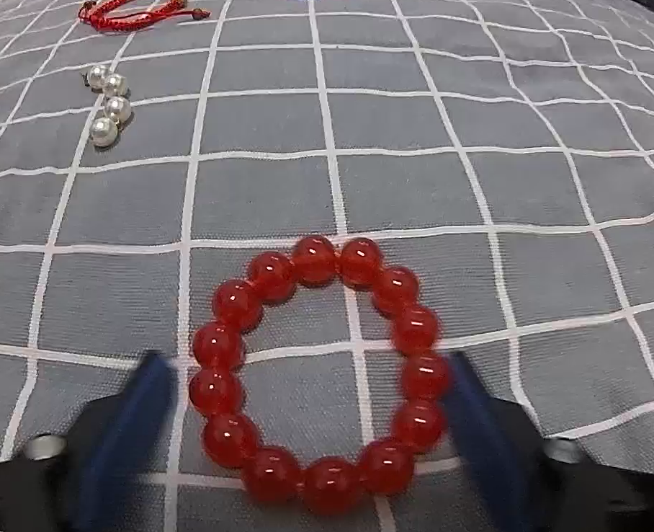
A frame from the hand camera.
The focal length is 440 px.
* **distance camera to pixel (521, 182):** 15.3 cm.
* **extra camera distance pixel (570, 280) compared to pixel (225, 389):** 2.8 cm.
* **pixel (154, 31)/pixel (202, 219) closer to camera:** Pixel (202, 219).
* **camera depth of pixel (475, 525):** 8.9 cm.
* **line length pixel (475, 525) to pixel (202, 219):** 11.8 cm.
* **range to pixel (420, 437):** 9.9 cm.
